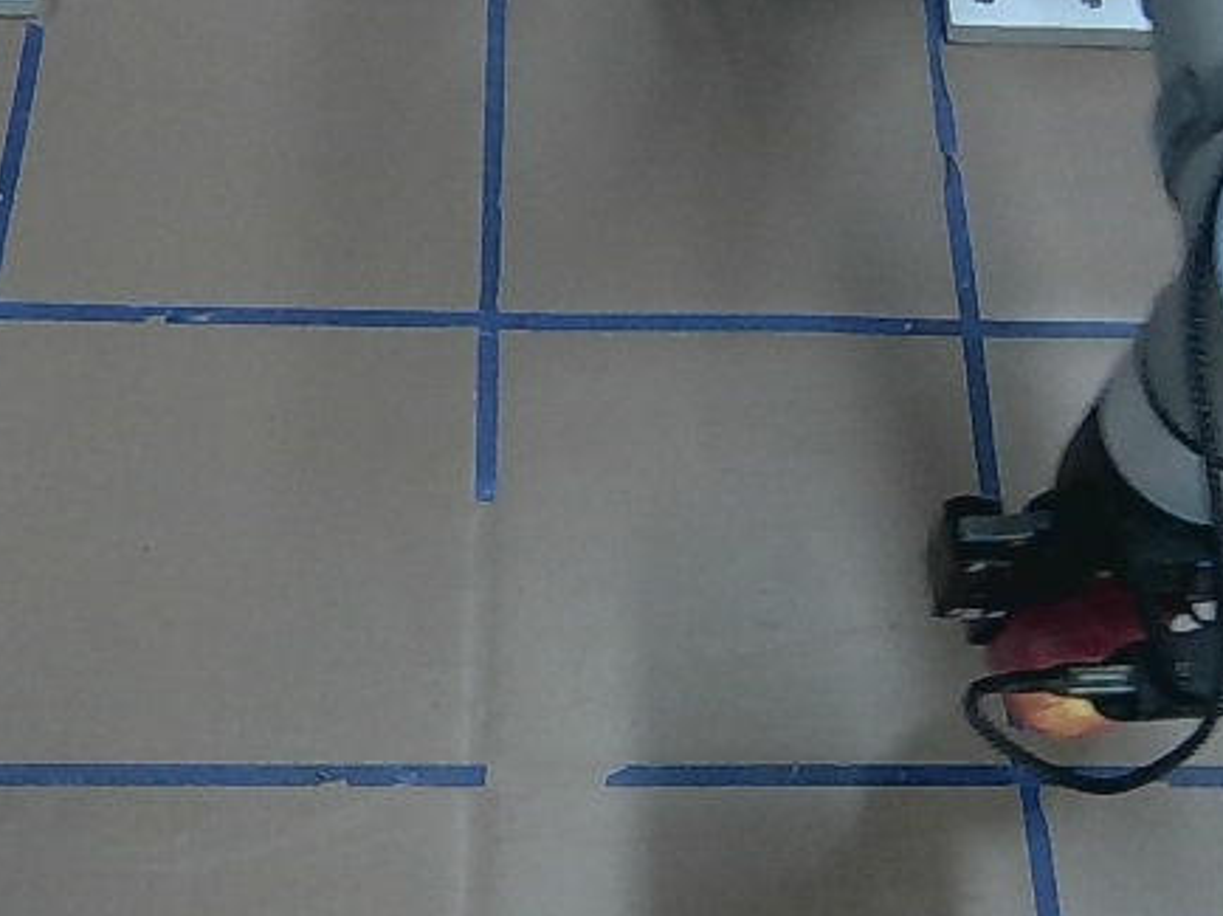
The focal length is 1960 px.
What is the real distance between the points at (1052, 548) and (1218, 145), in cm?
19.5
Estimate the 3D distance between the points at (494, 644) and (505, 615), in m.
0.017
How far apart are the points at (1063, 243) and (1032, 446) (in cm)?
12.7
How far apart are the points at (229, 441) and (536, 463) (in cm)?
14.6
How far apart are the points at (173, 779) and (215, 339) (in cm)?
22.8
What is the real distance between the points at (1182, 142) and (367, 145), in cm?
53.8
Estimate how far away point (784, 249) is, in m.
1.001
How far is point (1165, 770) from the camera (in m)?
0.863
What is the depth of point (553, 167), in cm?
101.8
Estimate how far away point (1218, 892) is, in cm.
84.0
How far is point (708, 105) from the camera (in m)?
1.043
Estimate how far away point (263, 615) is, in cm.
88.3
